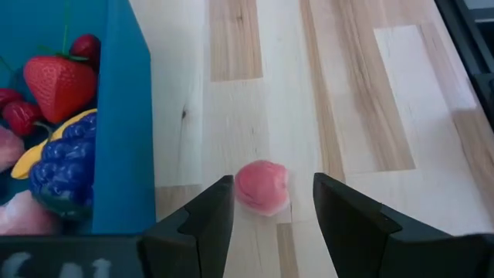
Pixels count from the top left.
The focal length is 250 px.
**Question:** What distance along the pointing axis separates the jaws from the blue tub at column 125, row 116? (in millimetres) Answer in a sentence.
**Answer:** The blue tub at column 125, row 116 lies ahead of the gripper tips, along the gripper axis, by 21 mm.

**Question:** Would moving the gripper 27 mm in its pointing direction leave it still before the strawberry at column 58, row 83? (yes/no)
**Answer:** yes

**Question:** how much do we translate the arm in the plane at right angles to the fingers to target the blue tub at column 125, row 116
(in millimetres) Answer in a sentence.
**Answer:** To face the blue tub at column 125, row 116 head-on, the hand should translate 70 mm to the left and 26 mm up.

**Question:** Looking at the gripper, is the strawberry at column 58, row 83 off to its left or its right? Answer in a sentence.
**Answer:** To line up with the strawberry at column 58, row 83, the gripper must shift left.

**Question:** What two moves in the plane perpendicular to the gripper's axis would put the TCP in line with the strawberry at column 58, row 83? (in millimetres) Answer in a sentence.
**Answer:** The sideways and vertical offset from the gripper's axis to the strawberry at column 58, row 83 is 125 mm to the left and 37 mm up.

